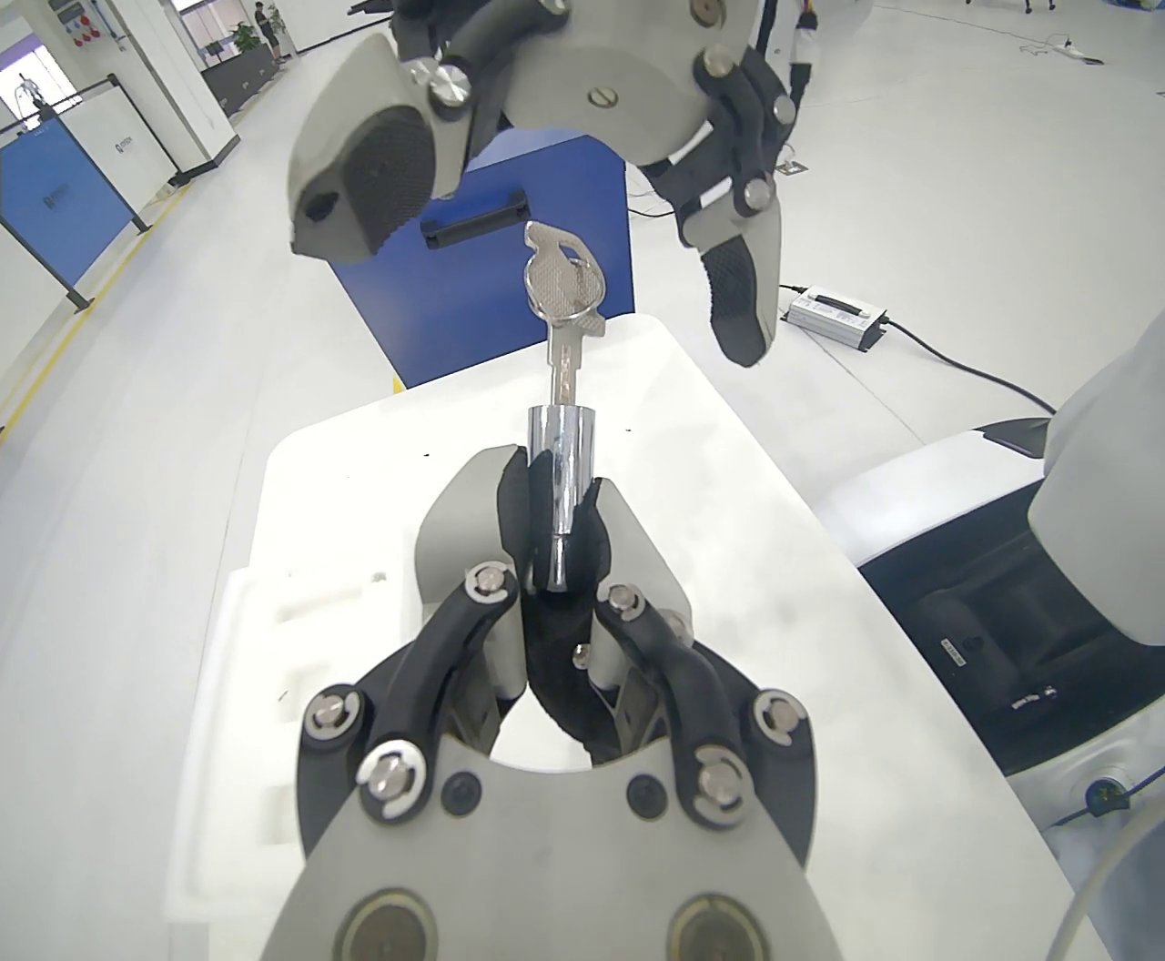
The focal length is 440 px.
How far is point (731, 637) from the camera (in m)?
0.359
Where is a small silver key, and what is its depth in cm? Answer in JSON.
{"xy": [564, 288], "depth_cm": 12.7}
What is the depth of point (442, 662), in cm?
7.8
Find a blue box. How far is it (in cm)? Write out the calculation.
Location: (450, 308)
Edges: (349, 297), (625, 202)
Apparent size = √((625 - 349)² + (297 - 202)²) = 292 px
Real size ≈ 40.1 cm
Depth = focal length × real size / apparent size = 440 × 40.1 / 292 = 60.4 cm
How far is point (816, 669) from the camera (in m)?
0.331
